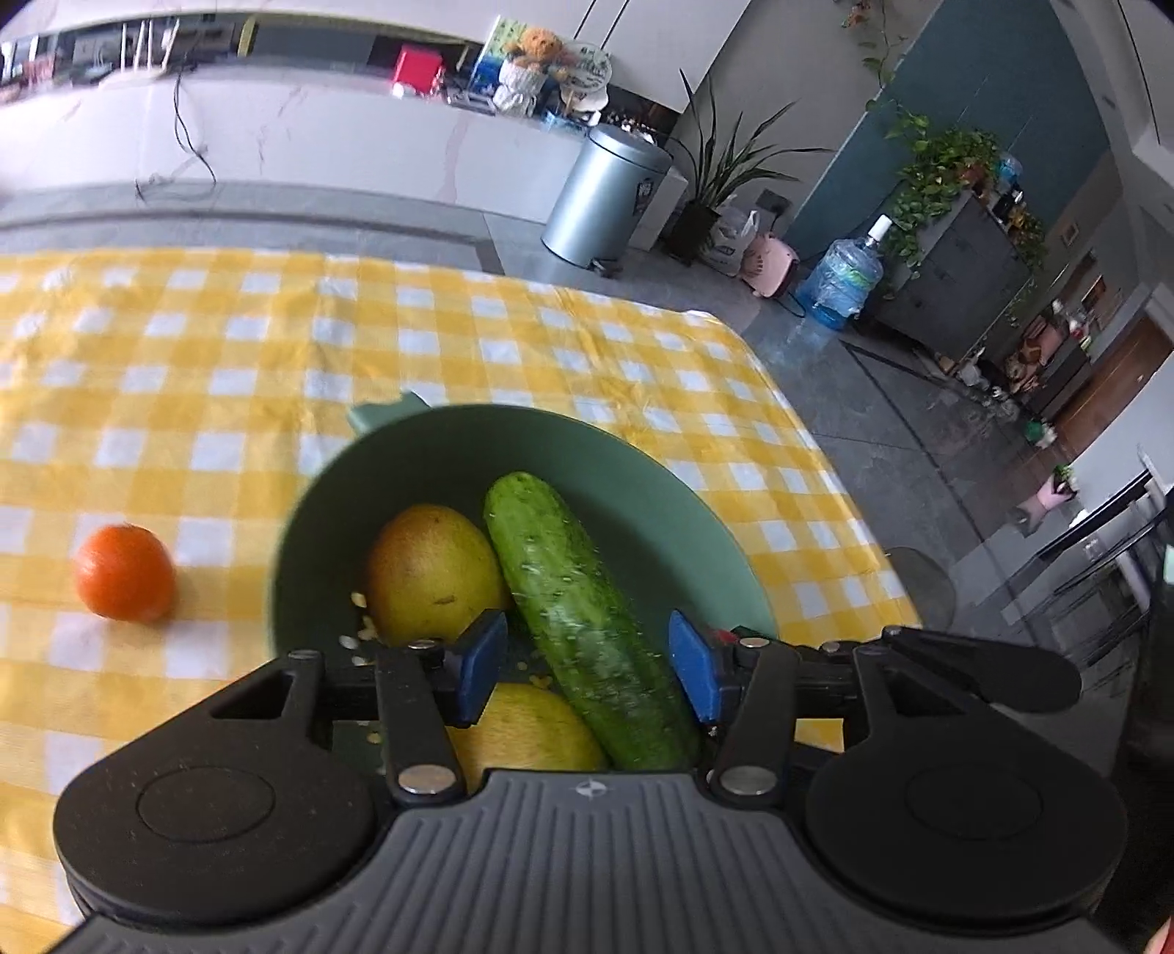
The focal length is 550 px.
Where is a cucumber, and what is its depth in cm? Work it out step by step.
Position in the image: (579, 616)
Endpoints: (542, 656), (627, 601)
Span in the image = √((627 - 542)² + (656 - 601)²) = 101 px
Actual span ≈ 3.8 cm
Depth = focal length · actual span / span in the image = 550 · 3.8 / 101 = 20.7 cm
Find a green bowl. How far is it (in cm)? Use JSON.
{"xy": [646, 470], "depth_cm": 25.5}
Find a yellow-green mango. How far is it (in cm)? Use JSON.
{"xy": [430, 573], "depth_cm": 19.8}
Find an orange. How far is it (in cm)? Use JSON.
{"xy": [124, 573], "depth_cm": 15.5}
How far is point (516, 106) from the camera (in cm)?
134.7
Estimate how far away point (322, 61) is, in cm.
111.9
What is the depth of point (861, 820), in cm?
4.9
